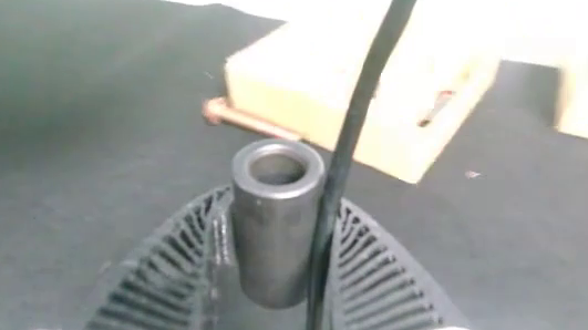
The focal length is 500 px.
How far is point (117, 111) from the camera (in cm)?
39.5
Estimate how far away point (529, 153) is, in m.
0.357
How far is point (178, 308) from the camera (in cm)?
8.8
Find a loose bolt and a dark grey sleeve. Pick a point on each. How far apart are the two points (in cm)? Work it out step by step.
Loose bolt: at (253, 122), depth ≈ 35.8 cm
Dark grey sleeve: at (270, 254), depth ≈ 11.1 cm
Gap in the image plane ≈ 3.4 cm
Depth gap = 35.8 − 11.1 = 24.7 cm
Total distance = √(gap in the image plane² + depth gap²) = √(3.4² + 24.7²) = 24.9 cm
